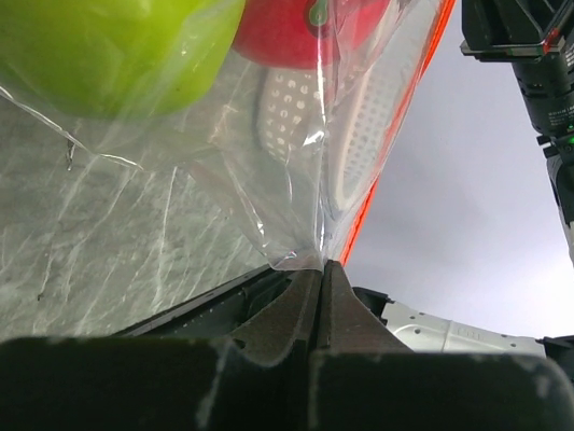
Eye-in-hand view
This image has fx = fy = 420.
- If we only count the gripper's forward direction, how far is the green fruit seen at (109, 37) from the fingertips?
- The green fruit seen at (109, 37): 1.1 inches.
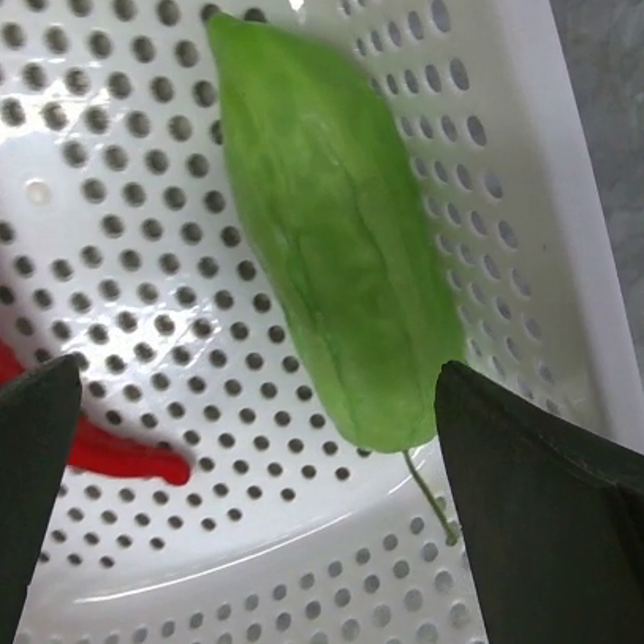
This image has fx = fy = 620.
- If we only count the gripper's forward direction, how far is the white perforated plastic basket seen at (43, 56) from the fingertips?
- The white perforated plastic basket seen at (43, 56): 3.3 inches.
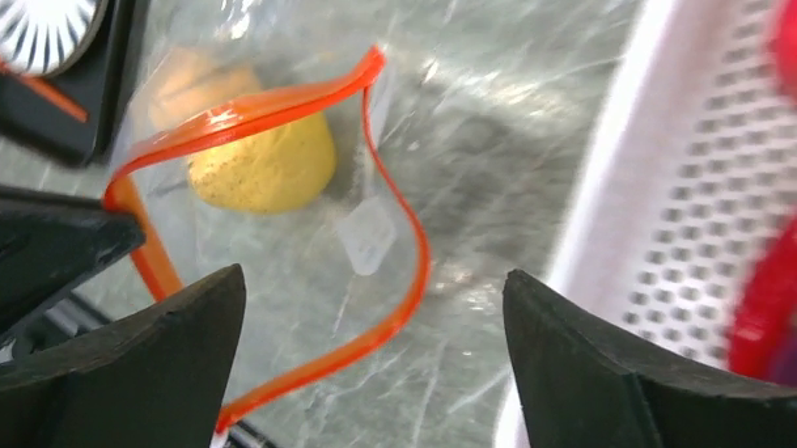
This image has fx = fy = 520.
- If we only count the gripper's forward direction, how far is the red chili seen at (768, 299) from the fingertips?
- The red chili seen at (768, 299): 1.6 inches.
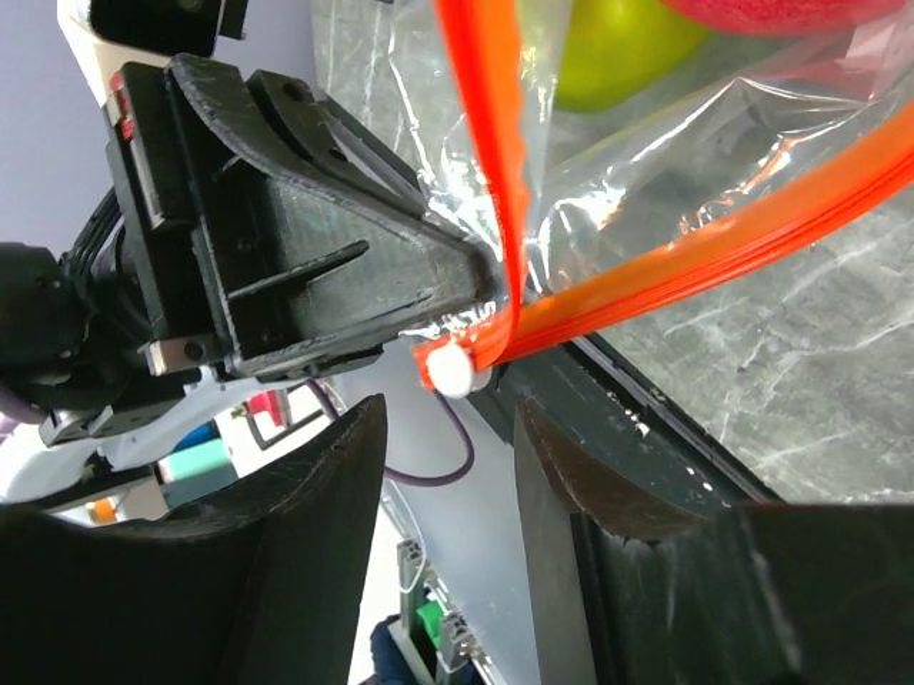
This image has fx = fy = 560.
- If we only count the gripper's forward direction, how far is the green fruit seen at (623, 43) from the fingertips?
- The green fruit seen at (623, 43): 3.7 inches.
